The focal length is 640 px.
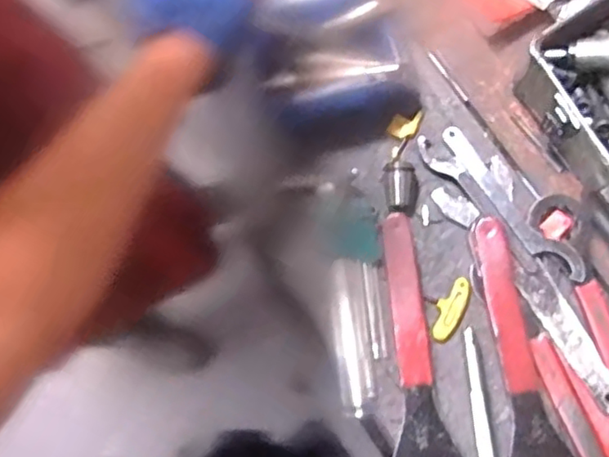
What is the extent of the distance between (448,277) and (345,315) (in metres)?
0.102

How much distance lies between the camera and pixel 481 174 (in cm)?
59.1

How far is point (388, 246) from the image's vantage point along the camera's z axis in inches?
22.72

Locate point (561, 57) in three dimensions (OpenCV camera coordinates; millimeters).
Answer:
(227, -150, 548)

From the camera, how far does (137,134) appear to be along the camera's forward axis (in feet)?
1.345

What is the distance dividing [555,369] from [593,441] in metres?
0.064

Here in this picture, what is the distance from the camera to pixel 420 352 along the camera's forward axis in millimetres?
555

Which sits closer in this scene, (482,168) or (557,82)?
(557,82)

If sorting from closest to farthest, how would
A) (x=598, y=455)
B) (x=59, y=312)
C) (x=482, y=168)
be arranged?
(x=59, y=312) < (x=598, y=455) < (x=482, y=168)

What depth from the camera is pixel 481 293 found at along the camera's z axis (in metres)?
0.575

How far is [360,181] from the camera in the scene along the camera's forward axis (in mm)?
605

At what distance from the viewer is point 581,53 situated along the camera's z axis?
21.10 inches

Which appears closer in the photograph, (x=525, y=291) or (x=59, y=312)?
(x=59, y=312)

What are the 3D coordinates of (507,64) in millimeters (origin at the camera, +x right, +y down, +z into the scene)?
(201, -162, 618)

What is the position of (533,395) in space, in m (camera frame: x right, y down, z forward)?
(0.197, 0.142, 0.547)

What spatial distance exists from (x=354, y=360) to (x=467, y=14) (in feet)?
1.152

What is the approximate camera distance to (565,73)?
21.90 inches

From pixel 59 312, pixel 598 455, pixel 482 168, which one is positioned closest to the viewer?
pixel 59 312

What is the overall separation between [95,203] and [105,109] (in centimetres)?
5.7

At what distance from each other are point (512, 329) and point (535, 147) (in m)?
0.174

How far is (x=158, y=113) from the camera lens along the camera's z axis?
0.415m

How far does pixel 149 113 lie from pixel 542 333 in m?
0.377
